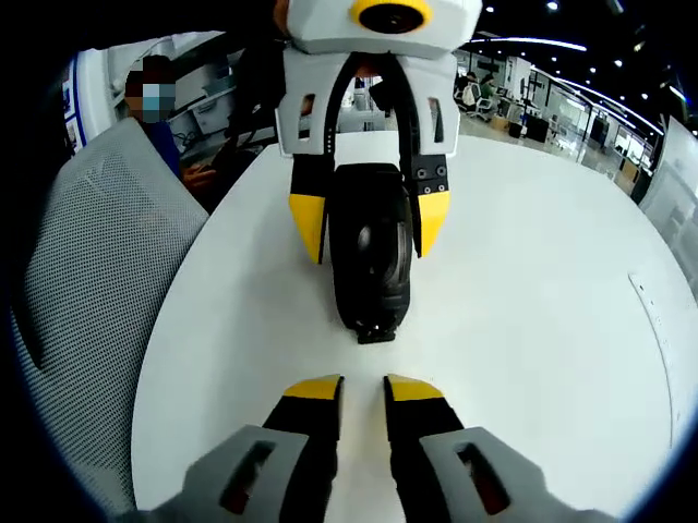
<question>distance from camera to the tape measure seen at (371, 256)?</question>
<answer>~11.5 cm</answer>
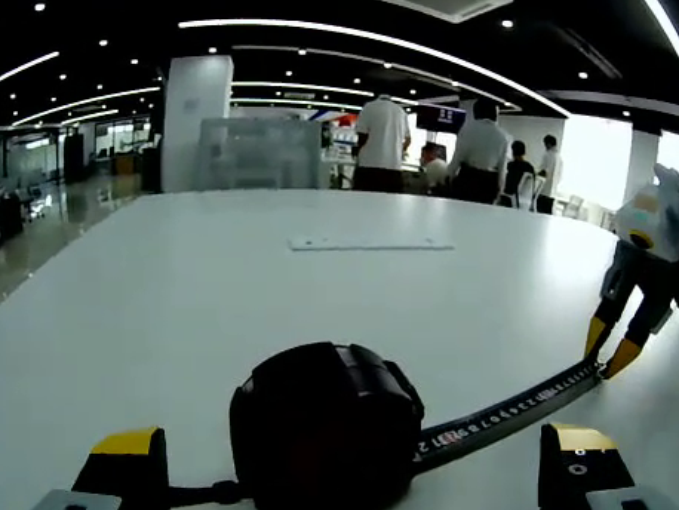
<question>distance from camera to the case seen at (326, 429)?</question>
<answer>~10.2 cm</answer>
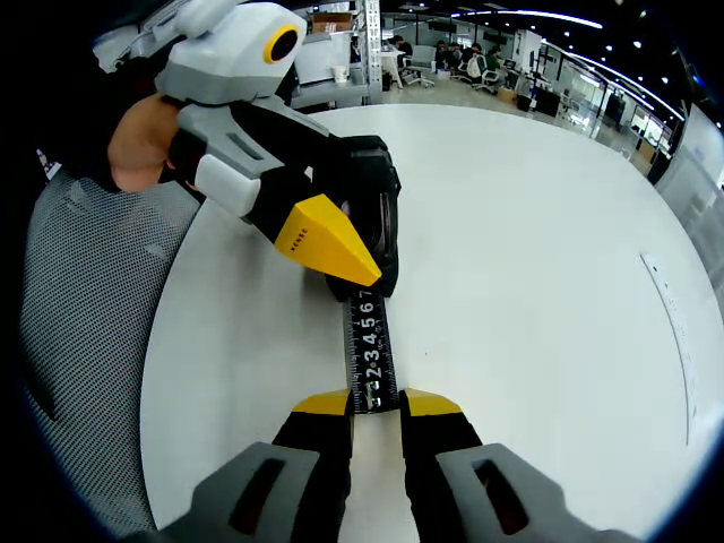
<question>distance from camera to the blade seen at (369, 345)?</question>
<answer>~11.9 cm</answer>
